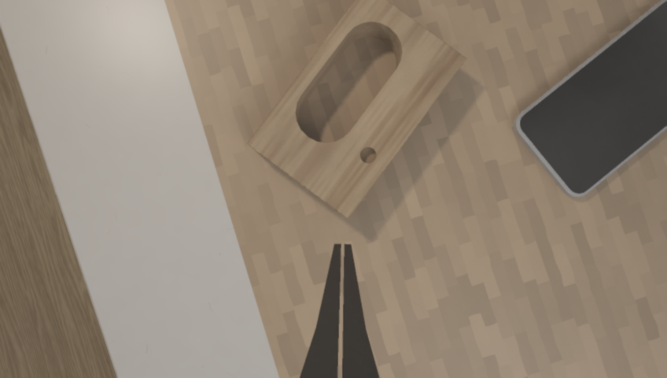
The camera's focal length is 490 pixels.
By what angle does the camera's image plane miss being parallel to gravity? approximately 87°
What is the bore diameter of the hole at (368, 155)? approximately 1.0 cm
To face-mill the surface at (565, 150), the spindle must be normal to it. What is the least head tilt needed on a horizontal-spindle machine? approximately 90°
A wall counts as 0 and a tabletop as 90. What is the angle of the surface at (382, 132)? approximately 90°
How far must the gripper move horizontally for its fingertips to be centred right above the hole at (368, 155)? approximately 5.5 cm
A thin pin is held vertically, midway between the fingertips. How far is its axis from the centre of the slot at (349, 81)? approximately 9.8 cm
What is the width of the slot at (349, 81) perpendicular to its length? approximately 3.9 cm
